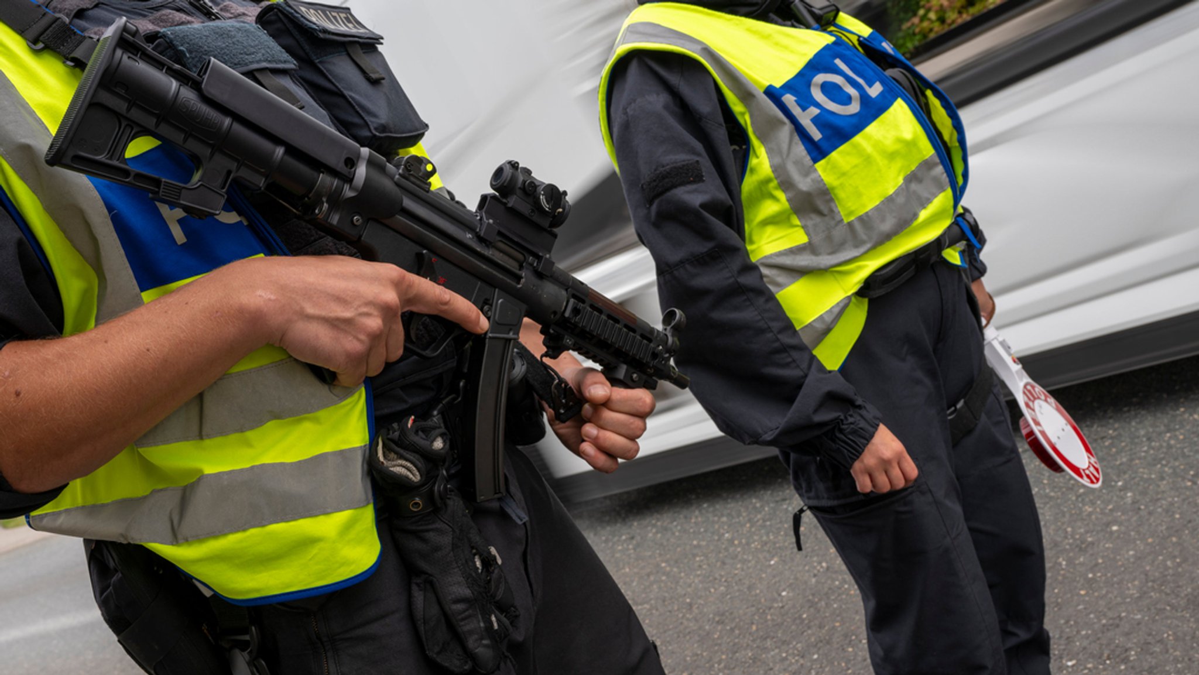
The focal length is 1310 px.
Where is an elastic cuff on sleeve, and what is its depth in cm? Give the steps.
Pixel: (848, 435)
Endpoints: (825, 456), (876, 411)
Span in pixels = √((876 - 825)² + (456 - 411)²) = 68 px
Physical span ≈ 7.8 cm
Depth = focal length × physical span / span in pixels = 1310 × 7.8 / 68 = 150.3 cm
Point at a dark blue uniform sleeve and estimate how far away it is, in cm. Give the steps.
Pixel: (720, 269)
Endpoints: (627, 57), (846, 466)
Span in pixels = √((846 - 627)² + (466 - 57)²) = 464 px
Physical span ≈ 55.0 cm
Depth = focal length × physical span / span in pixels = 1310 × 55.0 / 464 = 155.3 cm
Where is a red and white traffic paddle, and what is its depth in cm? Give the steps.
Pixel: (1043, 417)
Endpoints: (983, 329), (1092, 487)
Span in pixels = √((1092 - 983)² + (487 - 329)²) = 192 px
Physical span ≈ 25.7 cm
Depth = focal length × physical span / span in pixels = 1310 × 25.7 / 192 = 175.3 cm
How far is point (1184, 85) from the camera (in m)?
2.12
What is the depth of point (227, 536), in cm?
110.9
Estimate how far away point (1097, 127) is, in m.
2.18
